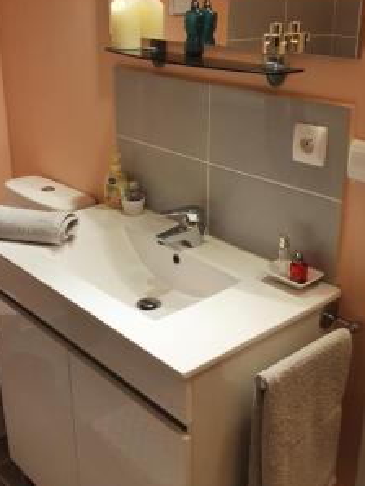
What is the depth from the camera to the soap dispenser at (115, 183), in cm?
187.2
